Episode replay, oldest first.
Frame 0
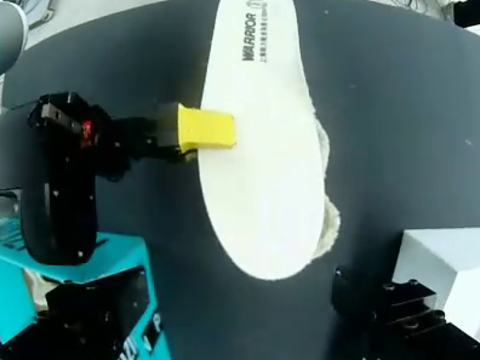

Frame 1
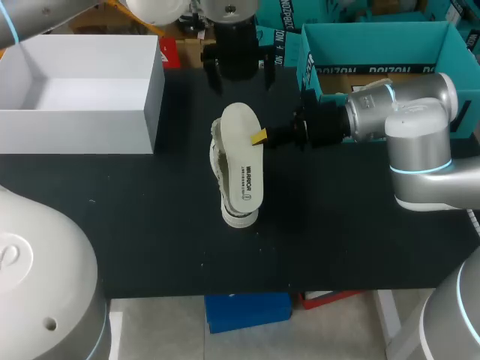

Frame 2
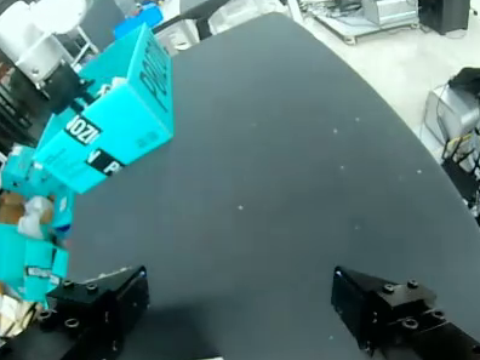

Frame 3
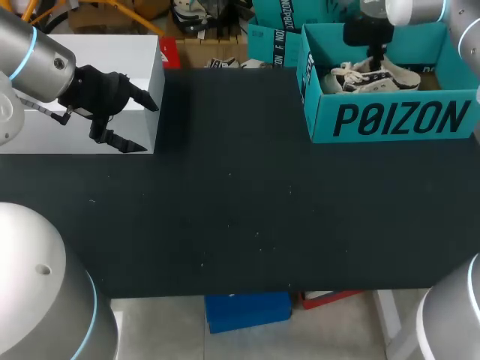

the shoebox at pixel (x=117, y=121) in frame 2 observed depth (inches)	16.7
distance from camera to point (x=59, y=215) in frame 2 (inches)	58.8
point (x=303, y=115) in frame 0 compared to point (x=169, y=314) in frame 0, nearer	point (x=303, y=115) in frame 0
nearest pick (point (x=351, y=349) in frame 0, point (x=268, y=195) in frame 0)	point (x=268, y=195) in frame 0
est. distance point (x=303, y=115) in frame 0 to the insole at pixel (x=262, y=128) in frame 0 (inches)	1.2
